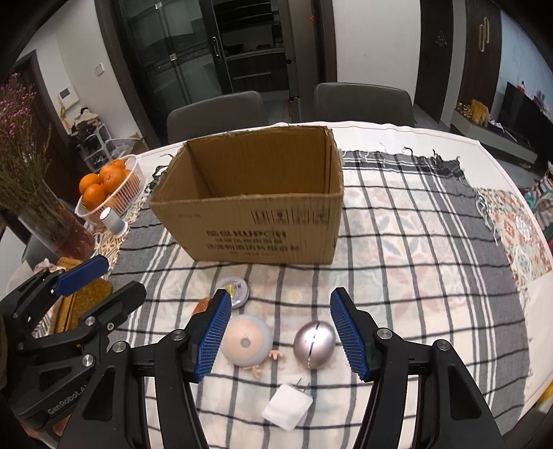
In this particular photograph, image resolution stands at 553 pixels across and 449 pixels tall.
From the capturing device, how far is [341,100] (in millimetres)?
579

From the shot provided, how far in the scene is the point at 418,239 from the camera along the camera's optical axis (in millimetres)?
319

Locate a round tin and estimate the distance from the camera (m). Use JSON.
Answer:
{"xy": [236, 292], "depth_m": 0.290}

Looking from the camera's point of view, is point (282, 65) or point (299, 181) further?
point (282, 65)

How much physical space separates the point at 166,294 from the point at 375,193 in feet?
1.423

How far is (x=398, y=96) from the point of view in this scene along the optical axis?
1.767 ft

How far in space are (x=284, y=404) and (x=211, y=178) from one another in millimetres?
377

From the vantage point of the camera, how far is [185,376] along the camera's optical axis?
0.197 feet

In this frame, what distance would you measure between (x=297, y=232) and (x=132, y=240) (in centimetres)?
38.3

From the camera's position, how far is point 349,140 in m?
0.512

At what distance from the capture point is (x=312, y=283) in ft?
0.998

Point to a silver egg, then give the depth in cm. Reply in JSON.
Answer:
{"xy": [314, 344], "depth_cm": 22.9}

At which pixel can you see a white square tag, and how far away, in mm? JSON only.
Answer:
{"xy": [286, 406], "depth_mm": 193}

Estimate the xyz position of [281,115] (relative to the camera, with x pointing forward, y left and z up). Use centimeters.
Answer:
(224.0, -1.5, 146.4)

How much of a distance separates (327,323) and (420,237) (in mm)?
231

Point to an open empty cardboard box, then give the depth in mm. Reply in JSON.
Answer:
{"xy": [255, 221], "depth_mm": 232}

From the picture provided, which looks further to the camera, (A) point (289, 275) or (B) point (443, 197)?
(B) point (443, 197)

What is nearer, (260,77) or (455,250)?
(455,250)

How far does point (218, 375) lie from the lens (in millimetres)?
239

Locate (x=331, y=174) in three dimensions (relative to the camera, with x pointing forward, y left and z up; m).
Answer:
(0.272, -0.070, 0.085)

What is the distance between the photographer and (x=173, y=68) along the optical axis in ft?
3.397
